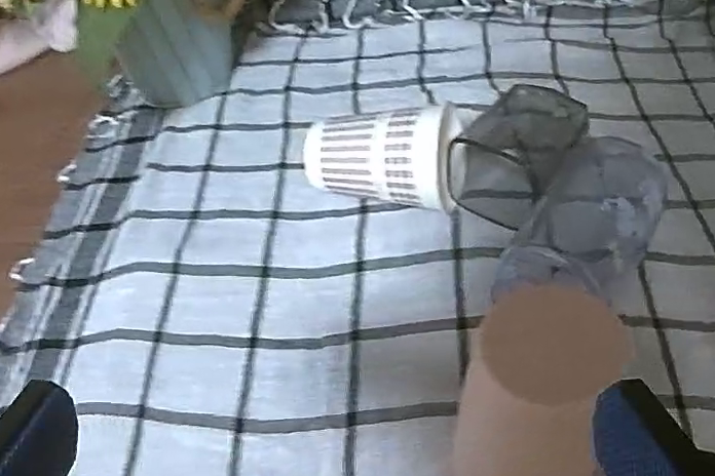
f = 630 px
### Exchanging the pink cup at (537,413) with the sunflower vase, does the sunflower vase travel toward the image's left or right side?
right

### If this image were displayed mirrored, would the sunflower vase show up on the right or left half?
right

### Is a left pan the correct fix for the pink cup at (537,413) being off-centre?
no

